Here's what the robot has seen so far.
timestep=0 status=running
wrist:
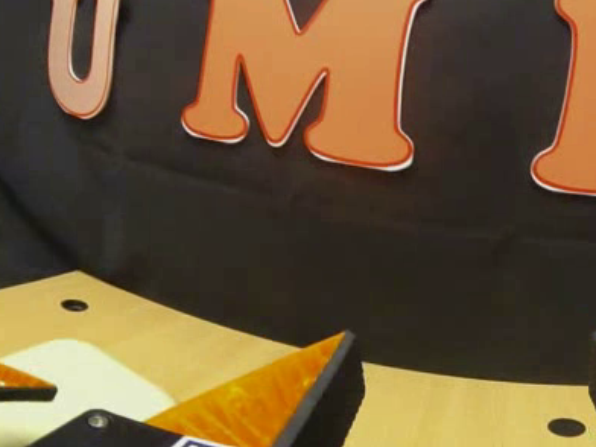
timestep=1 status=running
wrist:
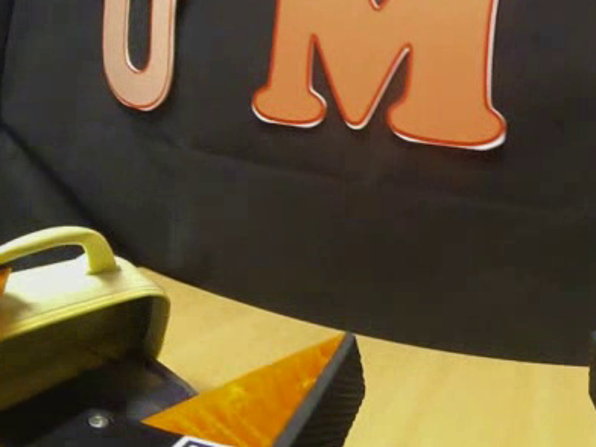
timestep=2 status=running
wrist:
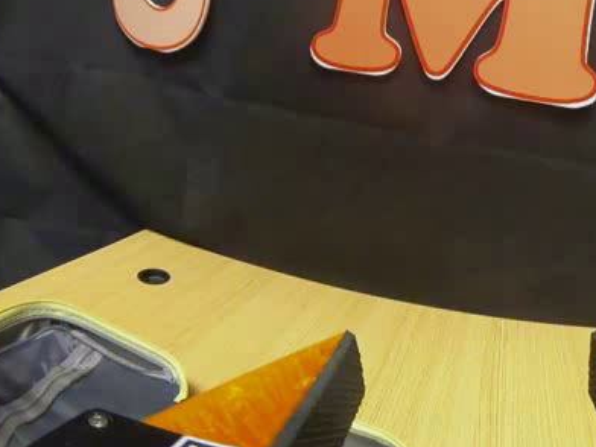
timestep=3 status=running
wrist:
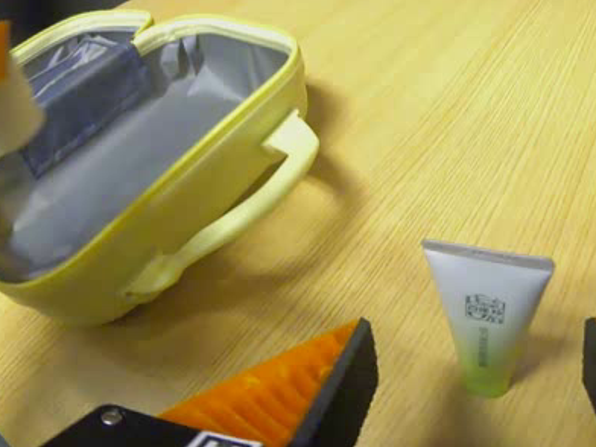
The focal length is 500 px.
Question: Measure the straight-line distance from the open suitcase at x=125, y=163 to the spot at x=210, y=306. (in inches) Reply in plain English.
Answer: About 6.9 inches apart.

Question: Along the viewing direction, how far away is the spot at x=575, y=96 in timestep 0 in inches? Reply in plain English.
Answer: Estimated at 20.1 inches.

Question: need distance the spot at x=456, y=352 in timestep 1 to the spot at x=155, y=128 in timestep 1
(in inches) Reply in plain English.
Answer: I get 25.7 inches.

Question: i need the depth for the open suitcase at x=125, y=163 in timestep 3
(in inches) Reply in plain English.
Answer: Roughly 15.9 inches.

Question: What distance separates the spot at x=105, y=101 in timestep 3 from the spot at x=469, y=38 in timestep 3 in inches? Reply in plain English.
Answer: 14.0 inches or so.

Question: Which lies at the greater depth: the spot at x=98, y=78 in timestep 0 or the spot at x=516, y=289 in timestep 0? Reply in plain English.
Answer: It would be the spot at x=98, y=78 in timestep 0.

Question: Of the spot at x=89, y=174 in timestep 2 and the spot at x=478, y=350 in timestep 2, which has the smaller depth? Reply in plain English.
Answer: The nearer one is the spot at x=478, y=350 in timestep 2.

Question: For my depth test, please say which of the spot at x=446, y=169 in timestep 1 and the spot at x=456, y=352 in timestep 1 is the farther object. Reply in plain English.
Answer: Farther: the spot at x=456, y=352 in timestep 1

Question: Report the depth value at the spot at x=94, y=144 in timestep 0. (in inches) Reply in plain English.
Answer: Around 33.9 inches.

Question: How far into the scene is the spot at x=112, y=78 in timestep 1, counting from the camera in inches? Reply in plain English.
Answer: Roughly 34.6 inches from the viewpoint.

